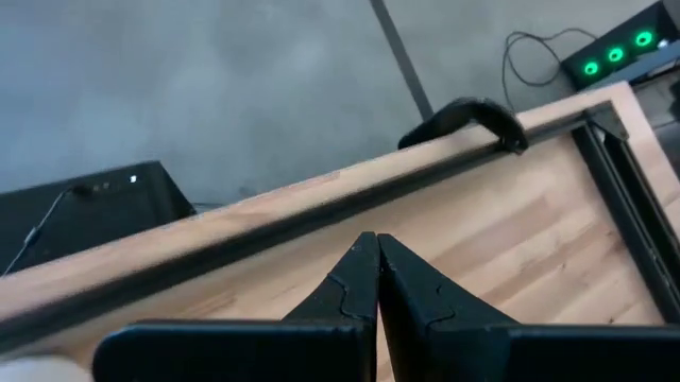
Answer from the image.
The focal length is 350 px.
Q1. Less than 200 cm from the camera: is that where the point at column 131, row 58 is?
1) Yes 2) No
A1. 1

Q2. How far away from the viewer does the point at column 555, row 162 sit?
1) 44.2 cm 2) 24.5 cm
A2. 1

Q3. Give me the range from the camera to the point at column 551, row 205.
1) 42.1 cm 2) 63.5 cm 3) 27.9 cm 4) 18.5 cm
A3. 1

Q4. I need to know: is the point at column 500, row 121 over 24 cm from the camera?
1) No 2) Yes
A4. 2

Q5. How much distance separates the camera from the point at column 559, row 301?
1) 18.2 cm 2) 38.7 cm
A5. 2

